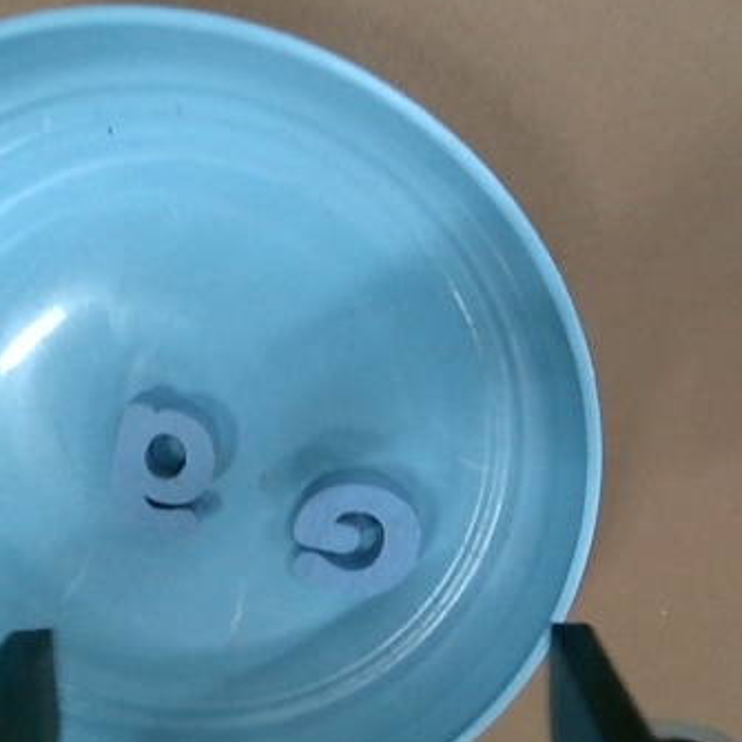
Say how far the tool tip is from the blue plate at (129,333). Approx. 3.3 inches
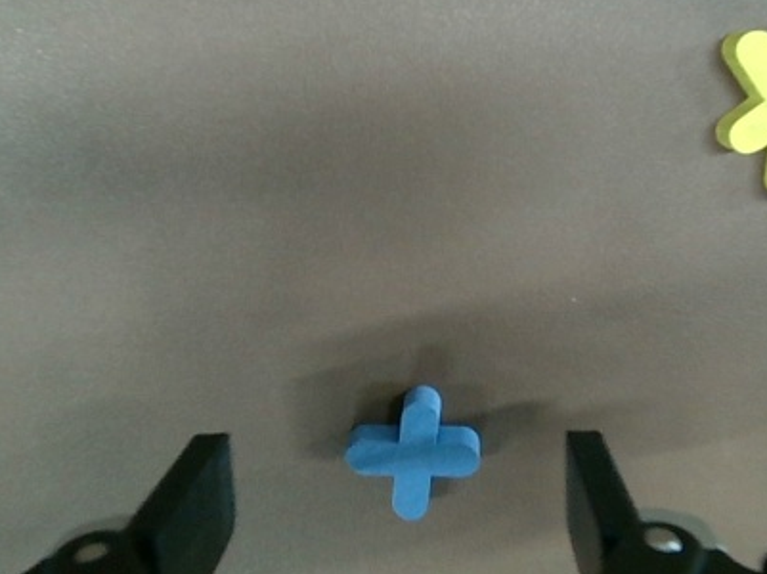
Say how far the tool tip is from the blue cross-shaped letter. Approx. 0.2 inches
